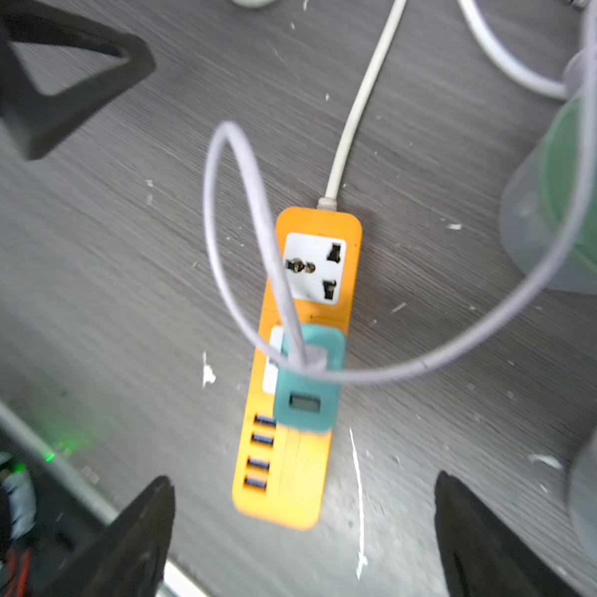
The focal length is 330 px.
[request] how far forward must the claw go to be level with the orange power strip at (290, 495)
[A] 2 centimetres
[B] 4 centimetres
[reply] B
[request] Work out how far left or right the orange power strip at (290, 495) is from the claw. (Unit: centimeters) Round it.
[reply] 1 centimetre to the left.
[request] Wrist camera view: which way, up or down, to aim the gripper at the orange power strip at (290, 495)?
[A] up
[B] down
[reply] B
